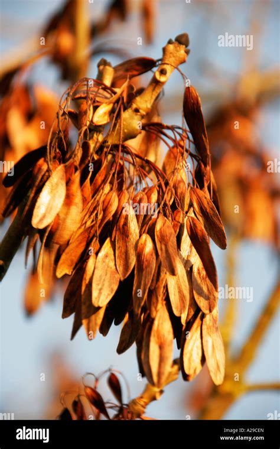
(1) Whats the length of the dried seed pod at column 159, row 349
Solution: 3.6 cm
